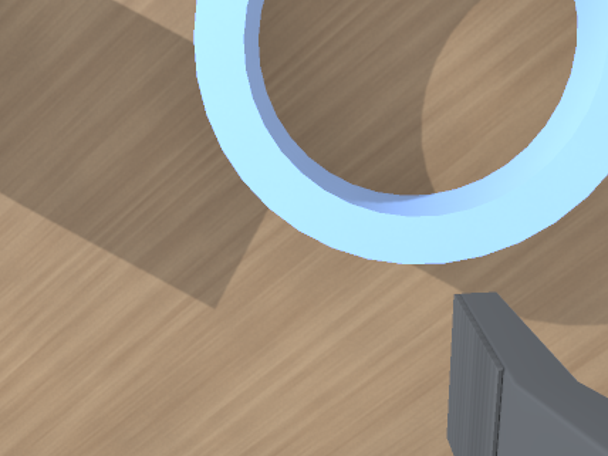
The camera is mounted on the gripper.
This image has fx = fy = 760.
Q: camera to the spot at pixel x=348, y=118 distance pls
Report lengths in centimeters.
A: Approx. 19.2 cm.
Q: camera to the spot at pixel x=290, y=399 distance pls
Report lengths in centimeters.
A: Approx. 21.1 cm.
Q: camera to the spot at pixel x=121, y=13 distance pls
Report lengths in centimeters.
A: Approx. 19.0 cm.
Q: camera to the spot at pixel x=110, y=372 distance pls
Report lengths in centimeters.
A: Approx. 21.4 cm.
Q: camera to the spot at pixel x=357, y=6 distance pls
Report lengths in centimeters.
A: Approx. 18.5 cm.
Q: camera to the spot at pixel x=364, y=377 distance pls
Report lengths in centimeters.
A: Approx. 20.8 cm.
